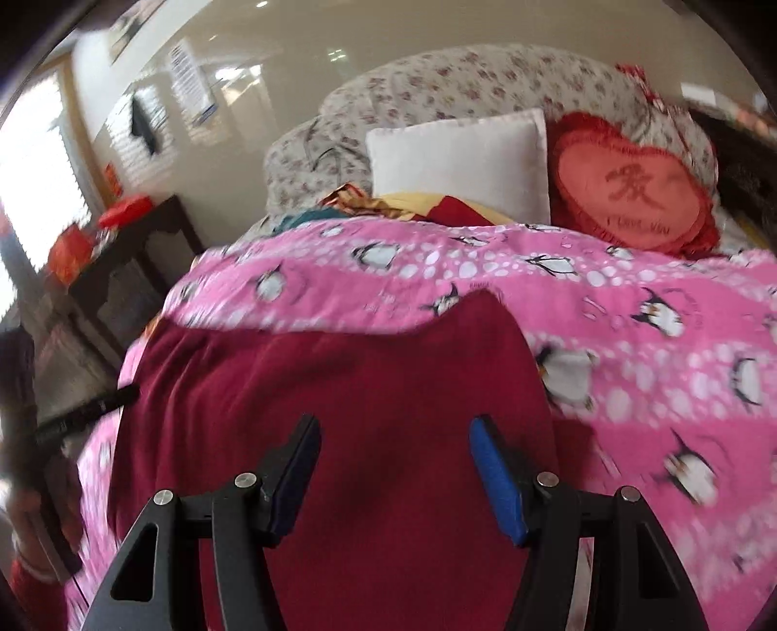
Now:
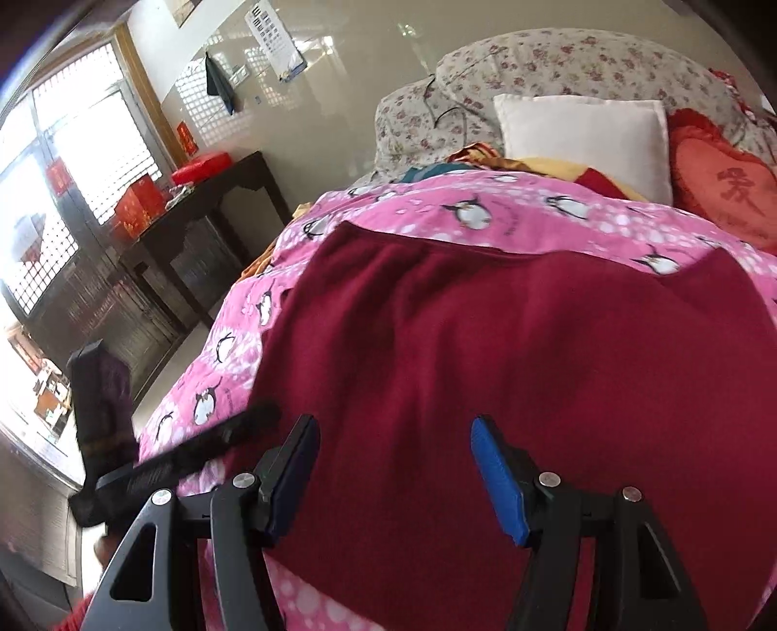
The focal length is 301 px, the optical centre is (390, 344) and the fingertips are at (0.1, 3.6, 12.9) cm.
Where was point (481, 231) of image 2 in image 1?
[270, 303]
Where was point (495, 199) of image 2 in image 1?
[294, 264]
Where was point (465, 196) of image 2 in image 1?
[272, 265]
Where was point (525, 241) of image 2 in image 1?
[305, 308]
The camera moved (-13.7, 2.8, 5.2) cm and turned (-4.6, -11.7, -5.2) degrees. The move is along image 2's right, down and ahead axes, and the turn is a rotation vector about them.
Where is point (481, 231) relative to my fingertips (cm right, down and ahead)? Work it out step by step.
In image 1: (270, 303)
Lens distortion: too large to triangulate
Depth by eye ~ 24.6 cm
Right of the camera ~ 8.1 cm
Down from the camera ~ -10.1 cm
From the fingertips = (right, down, depth) - fingertips = (8.1, -10.1, 24.6) - (0.1, 3.6, 12.9) = (8.0, -13.7, 11.7) cm
If I closed now, would that point be between the fingertips? no
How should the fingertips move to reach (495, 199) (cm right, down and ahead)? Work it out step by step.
In image 1: (294, 264)
Lens distortion: too large to triangulate
Depth by eye ~ 26.8 cm
Right of the camera ~ 10.7 cm
Down from the camera ~ -14.9 cm
From the fingertips = (right, down, depth) - fingertips = (10.7, -14.9, 26.8) - (0.1, 3.6, 12.9) = (10.6, -18.5, 13.9) cm
If I closed now, would that point be between the fingertips? no
